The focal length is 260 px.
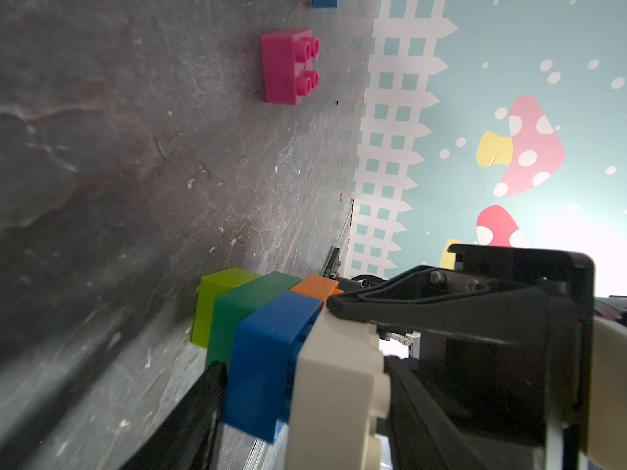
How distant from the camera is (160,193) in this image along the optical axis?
92mm

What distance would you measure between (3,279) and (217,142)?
8.3cm

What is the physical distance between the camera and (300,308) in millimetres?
113

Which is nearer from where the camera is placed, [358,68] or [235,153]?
[235,153]

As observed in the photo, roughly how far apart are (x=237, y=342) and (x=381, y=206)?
65.2cm

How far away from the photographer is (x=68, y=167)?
0.062 m

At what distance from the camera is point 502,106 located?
534mm

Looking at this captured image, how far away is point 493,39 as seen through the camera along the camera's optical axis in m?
0.495

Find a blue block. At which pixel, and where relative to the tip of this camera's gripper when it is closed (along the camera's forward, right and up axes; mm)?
(260, 353), offset (-9, -14, 11)

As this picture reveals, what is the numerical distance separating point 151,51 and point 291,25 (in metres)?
0.123

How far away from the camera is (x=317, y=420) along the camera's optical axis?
75 mm

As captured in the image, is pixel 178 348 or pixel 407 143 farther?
pixel 407 143

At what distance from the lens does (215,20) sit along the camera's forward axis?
10.1 cm

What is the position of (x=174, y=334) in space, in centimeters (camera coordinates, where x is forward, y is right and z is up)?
(11.4, -6.1, -4.1)

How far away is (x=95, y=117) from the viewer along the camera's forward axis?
6.6 cm

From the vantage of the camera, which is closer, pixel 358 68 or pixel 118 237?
pixel 118 237

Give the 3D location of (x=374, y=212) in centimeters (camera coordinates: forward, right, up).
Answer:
(71.4, 16.1, 5.9)

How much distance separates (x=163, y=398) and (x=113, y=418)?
0.025m
